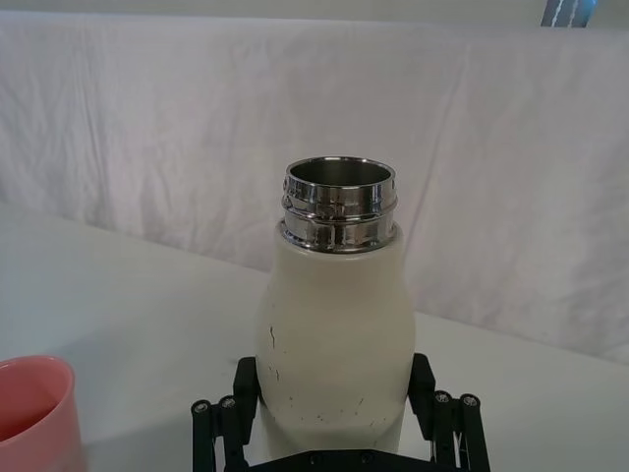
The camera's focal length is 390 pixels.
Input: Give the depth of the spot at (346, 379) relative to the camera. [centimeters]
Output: 14.1
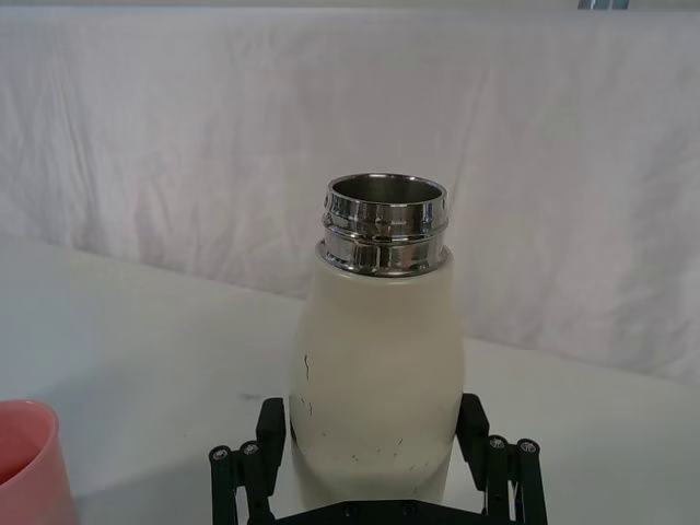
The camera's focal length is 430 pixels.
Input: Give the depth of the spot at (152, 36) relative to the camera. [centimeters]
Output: 51.1
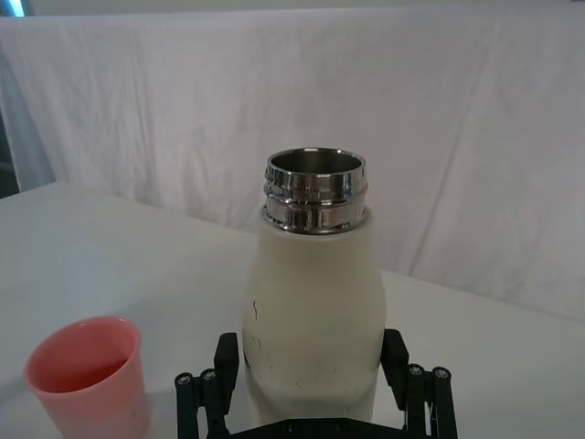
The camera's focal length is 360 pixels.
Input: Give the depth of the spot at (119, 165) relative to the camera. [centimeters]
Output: 73.8
